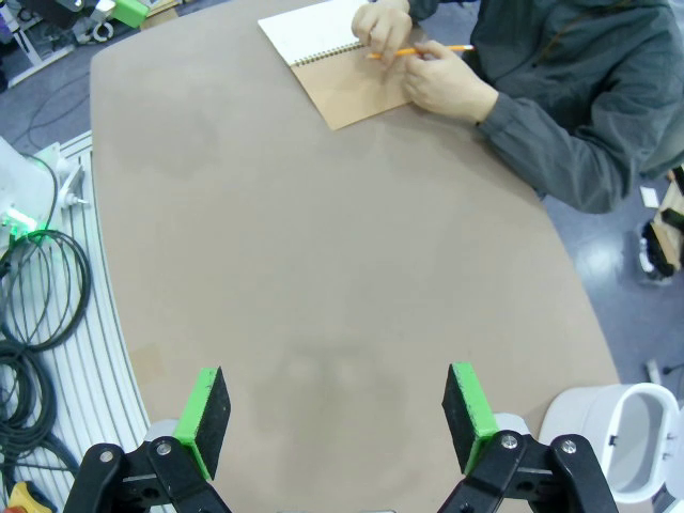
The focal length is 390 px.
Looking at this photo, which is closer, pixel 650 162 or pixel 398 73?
pixel 398 73

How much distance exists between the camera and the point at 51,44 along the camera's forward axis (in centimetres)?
154.4

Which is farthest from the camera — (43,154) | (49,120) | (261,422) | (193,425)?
(49,120)

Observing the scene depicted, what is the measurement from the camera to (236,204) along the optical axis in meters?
0.48

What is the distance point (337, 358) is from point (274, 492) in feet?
0.57

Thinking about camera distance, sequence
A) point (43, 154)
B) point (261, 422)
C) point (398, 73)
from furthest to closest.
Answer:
point (43, 154) → point (398, 73) → point (261, 422)

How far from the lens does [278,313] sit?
445mm

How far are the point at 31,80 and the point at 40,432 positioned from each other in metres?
2.21

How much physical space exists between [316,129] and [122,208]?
11.56 inches

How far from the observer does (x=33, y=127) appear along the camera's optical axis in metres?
1.48

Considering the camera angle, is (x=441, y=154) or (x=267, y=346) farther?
(x=441, y=154)

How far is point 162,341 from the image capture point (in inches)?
16.81

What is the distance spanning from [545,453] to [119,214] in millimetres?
539

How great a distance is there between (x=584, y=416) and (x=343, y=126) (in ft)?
1.58

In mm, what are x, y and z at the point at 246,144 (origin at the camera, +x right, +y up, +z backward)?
(-132, 168, -508)

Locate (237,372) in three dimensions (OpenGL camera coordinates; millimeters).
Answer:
(-119, -122, -423)

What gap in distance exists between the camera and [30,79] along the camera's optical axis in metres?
1.57

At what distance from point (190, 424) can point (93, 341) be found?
593mm

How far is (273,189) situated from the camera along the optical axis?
1.609 ft

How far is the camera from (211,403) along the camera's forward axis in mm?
114

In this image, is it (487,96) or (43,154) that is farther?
(43,154)

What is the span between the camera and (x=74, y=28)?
1479 millimetres

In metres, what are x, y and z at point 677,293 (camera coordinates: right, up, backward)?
(1.728, -0.140, -1.455)
